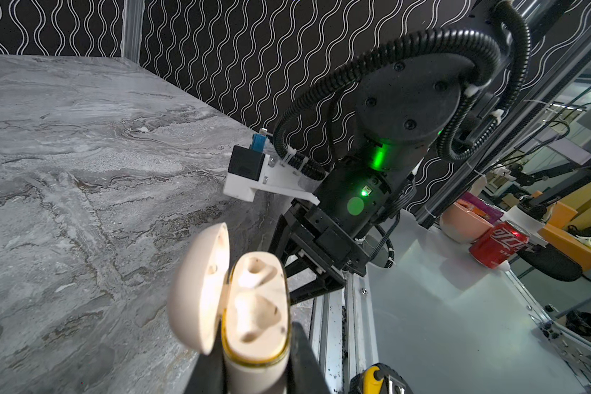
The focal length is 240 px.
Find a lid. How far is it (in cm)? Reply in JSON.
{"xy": [193, 302], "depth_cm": 6.8}
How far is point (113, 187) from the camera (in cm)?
33.2
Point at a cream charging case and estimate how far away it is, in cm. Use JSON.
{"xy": [255, 353], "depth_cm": 6.8}
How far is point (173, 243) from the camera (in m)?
0.304
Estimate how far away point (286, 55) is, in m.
0.647
